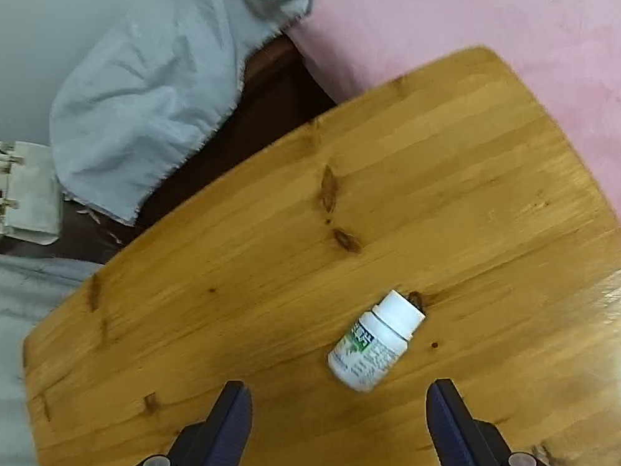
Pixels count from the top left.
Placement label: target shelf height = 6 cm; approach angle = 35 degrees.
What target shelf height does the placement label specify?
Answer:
6 cm
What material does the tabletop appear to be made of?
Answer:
Varnished, knotty wood
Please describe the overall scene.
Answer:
A small white bottle with a partly green label lies on a wooden table, between two dark gripper fingers at the lower edge of the view. Beyond the table are a pink fabric surface, a pale bluish-grey cloth and a whitish object at the left edge.
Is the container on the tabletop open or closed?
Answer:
The container is closed, with its cap in place.
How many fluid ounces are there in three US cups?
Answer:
There are 24 US fluid ounces in three US cups.
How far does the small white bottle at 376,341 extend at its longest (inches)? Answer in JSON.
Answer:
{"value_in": 2}
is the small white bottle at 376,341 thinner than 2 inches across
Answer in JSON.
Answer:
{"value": true}
